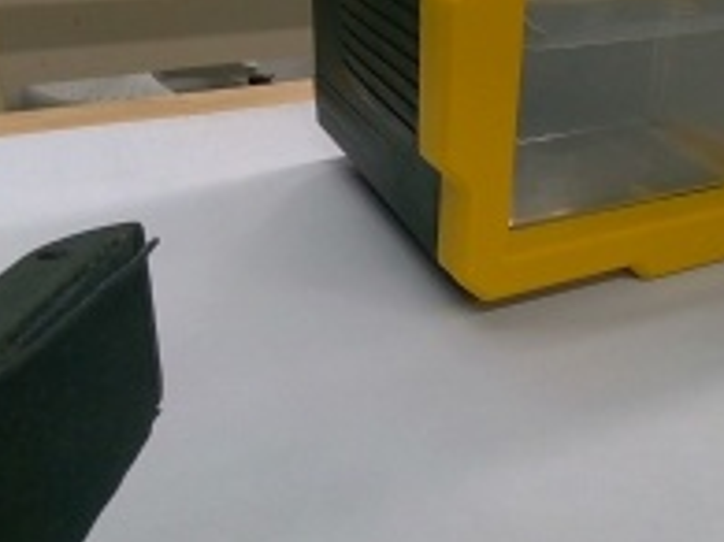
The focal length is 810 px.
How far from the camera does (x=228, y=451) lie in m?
0.220

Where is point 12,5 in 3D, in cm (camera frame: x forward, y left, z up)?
(128.4, 54.2, 41.6)

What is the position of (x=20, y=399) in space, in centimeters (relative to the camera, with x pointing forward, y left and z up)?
(7.1, 2.8, -1.0)

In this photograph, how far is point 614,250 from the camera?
0.897 ft

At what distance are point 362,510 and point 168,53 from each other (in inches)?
52.53

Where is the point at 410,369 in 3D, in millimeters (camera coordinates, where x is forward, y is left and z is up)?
(247, -15, -29)

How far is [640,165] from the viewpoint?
28.0 cm

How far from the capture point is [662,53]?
0.260 m

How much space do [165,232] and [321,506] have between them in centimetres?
15.8

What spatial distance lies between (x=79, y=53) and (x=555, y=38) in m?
1.284

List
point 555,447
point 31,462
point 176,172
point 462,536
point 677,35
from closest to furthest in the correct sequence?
point 31,462, point 462,536, point 555,447, point 677,35, point 176,172

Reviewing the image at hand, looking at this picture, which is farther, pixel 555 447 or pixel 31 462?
pixel 555 447

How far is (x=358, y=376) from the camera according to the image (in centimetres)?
24.5

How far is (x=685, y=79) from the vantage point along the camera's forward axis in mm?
268

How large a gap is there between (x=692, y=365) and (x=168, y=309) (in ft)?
0.558

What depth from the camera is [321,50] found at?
33.9cm

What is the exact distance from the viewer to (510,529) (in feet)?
0.635

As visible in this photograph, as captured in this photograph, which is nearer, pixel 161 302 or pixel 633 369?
pixel 633 369

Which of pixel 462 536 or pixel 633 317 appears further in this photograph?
pixel 633 317

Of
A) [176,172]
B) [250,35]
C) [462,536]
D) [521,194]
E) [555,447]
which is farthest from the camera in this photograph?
[250,35]

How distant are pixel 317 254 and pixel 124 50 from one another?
120.2cm

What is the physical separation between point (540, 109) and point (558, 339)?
7.5cm

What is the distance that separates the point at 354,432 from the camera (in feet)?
0.737
